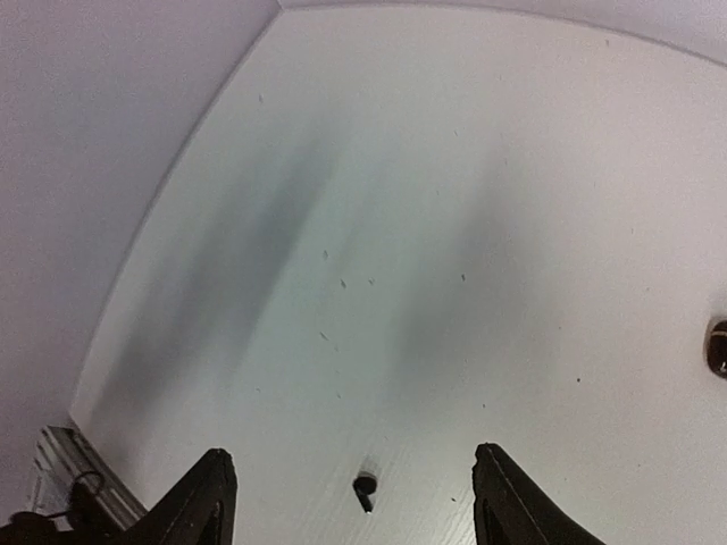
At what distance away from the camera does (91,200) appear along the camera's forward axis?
40.2 centimetres

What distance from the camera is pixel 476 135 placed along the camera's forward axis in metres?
0.34

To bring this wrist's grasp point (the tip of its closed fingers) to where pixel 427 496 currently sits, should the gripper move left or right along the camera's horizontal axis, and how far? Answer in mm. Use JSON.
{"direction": "right", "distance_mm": 55}

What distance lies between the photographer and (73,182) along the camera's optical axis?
372 millimetres

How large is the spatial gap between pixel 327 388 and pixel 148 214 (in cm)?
35.5

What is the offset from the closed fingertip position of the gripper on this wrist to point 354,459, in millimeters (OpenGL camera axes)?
(0, -97, -197)

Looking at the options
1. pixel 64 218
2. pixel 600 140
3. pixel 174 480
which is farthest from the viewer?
pixel 64 218

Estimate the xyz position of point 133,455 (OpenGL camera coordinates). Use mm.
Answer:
(-256, -210, -367)

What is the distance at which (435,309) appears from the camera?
1.009 feet

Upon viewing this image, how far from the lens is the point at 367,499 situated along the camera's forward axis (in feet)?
0.90

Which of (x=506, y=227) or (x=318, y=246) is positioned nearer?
(x=506, y=227)

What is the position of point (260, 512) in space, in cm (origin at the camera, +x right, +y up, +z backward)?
(-8.5, -21.5, -30.0)

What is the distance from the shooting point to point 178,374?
37.7 centimetres

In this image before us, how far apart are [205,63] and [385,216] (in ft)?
1.20

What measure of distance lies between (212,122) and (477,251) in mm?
401

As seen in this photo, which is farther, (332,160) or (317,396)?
(332,160)

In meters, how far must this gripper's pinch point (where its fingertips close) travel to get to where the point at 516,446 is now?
0.21

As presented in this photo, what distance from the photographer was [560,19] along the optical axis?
36.1cm

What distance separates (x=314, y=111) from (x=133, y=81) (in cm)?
23.7

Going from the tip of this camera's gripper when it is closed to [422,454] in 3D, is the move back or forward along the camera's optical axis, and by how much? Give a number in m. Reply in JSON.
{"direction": "forward", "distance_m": 0.181}

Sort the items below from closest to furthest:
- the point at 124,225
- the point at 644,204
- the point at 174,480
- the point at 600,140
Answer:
the point at 644,204 < the point at 600,140 < the point at 174,480 < the point at 124,225

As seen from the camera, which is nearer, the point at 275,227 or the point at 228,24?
the point at 275,227

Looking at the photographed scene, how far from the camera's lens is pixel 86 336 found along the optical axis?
1.451ft

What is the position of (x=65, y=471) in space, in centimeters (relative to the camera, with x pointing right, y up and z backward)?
(-39.3, -26.9, -38.0)

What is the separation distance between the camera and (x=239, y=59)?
523mm

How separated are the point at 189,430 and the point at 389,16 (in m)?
0.56

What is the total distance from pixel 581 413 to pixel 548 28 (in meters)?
0.41
